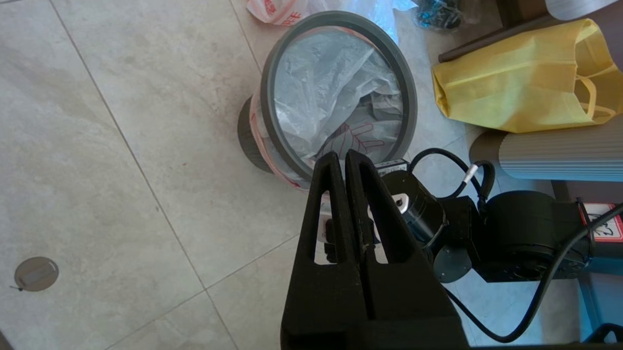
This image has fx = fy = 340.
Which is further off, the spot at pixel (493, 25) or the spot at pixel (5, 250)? spot at pixel (493, 25)
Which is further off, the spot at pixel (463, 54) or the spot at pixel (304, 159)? spot at pixel (463, 54)
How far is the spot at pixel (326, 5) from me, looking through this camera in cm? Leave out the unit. 66.3
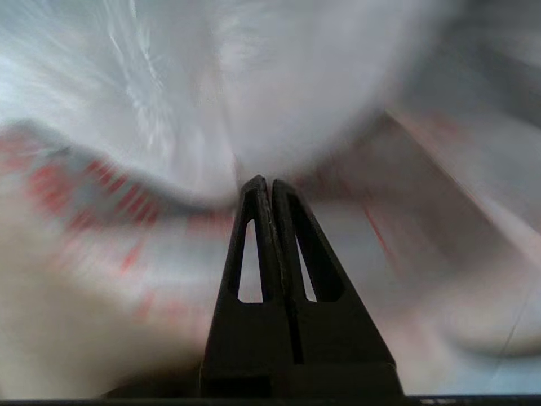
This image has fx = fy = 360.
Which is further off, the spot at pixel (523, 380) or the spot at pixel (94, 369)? spot at pixel (94, 369)
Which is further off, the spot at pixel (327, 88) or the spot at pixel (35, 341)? spot at pixel (35, 341)
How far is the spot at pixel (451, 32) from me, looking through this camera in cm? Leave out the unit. 36.1
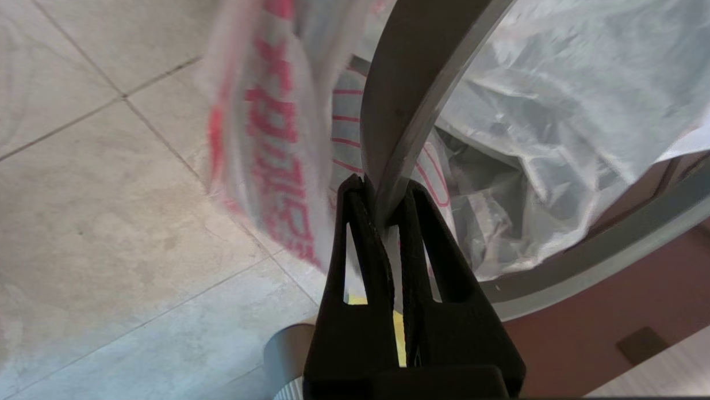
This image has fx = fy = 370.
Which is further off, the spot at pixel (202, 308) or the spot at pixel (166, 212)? spot at pixel (202, 308)
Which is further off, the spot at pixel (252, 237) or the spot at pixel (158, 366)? spot at pixel (158, 366)
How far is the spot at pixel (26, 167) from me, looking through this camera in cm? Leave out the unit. 35.6
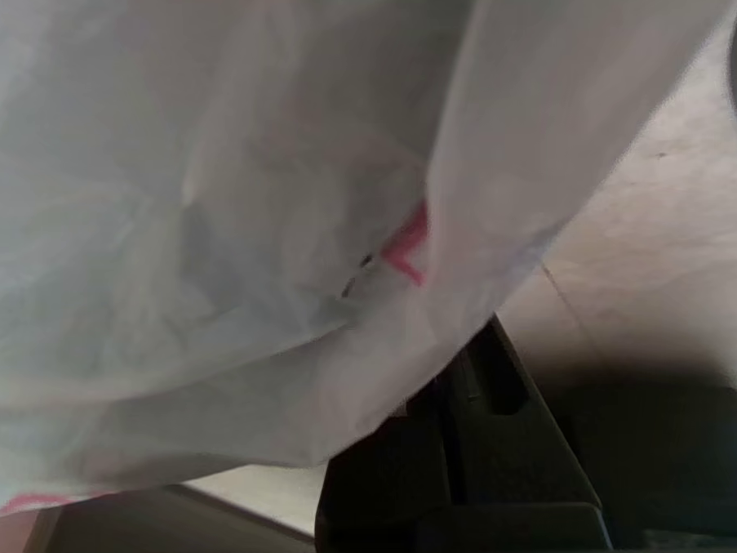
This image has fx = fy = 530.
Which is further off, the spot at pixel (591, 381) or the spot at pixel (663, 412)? spot at pixel (591, 381)
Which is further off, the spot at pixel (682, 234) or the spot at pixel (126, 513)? spot at pixel (126, 513)
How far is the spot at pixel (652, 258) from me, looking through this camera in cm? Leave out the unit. 43.5
